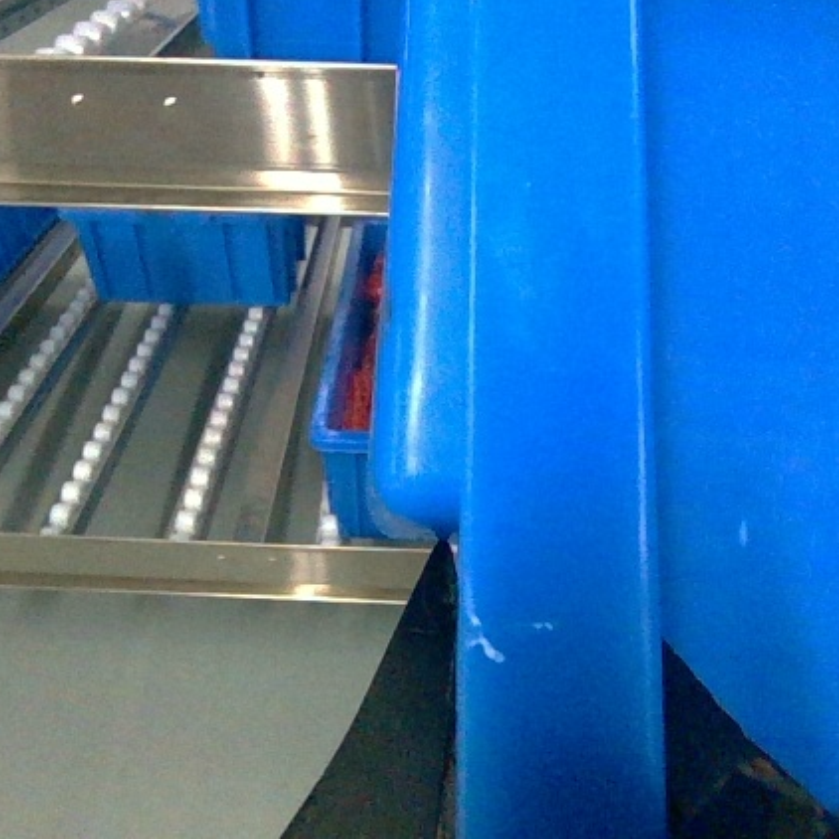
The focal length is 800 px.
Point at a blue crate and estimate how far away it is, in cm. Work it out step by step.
Pixel: (150, 257)
Opposite edges: (86, 255), (295, 263)
Size in the image = sqrt((295 - 86)^2 + (263 - 255)^2) = 209 px
Real size: about 31.9 cm
Depth = focal length * real size / size in the image = 800 * 31.9 / 209 = 122.1 cm
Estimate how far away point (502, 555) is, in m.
0.062
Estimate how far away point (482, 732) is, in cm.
6.1
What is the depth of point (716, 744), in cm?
6.3
